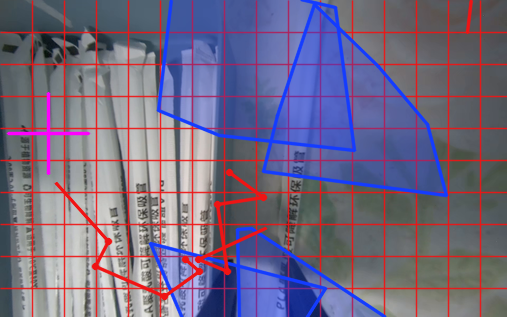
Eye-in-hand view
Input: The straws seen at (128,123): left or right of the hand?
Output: Left.
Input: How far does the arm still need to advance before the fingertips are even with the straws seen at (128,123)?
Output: 45 mm.
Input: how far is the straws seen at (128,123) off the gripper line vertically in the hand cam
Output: Up: 59 mm.
